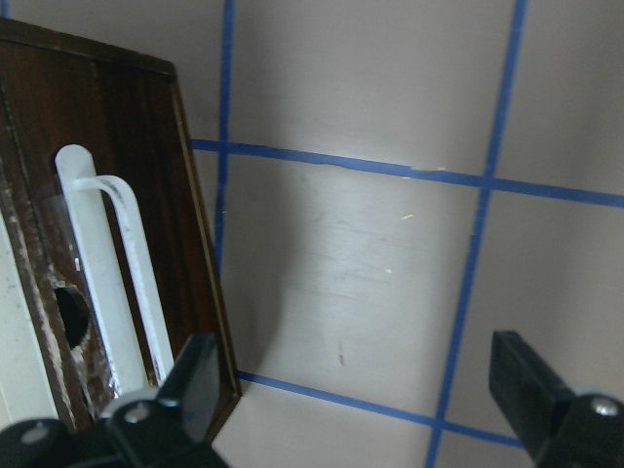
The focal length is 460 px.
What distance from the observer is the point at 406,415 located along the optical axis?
44.8 centimetres

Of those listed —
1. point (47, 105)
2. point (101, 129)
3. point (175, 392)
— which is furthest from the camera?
point (101, 129)

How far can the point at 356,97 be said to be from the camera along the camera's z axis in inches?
15.44

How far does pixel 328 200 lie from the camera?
0.418 m

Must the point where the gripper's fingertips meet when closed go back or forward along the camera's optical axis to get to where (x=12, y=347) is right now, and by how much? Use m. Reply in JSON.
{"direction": "forward", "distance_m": 0.083}

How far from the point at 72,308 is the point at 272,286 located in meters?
0.200

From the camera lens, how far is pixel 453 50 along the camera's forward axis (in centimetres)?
36.7

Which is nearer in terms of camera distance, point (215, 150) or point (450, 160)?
point (450, 160)

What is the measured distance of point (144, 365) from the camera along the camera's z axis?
1.097ft

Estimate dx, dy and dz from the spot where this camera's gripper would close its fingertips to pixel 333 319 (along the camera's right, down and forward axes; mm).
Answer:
(3, 45, 284)

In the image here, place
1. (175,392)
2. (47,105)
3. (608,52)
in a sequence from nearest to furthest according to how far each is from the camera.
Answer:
(175,392), (47,105), (608,52)

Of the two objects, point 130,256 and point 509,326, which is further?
point 509,326

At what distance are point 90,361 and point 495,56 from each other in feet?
1.204

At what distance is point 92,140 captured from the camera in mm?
306

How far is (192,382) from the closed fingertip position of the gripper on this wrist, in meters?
0.061

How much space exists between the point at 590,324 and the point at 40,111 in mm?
440

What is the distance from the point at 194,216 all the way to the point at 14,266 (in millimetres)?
187

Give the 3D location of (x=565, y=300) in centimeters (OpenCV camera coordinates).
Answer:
(21.1, 5.8, 39.0)

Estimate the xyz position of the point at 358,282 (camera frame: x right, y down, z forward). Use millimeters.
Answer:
(37, 47, 429)

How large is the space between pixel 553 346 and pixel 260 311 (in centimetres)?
27.2

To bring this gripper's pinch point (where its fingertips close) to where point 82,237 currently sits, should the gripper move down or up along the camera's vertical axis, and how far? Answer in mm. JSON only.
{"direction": "up", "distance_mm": 36}

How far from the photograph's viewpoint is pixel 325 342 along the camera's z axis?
450 millimetres

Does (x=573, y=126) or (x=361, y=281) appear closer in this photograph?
(x=573, y=126)

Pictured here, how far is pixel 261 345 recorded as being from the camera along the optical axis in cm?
46.7

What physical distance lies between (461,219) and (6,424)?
0.346 m

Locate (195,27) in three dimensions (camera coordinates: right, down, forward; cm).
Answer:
(-11.1, -18.4, 40.9)

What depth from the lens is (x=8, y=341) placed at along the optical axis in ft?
0.788
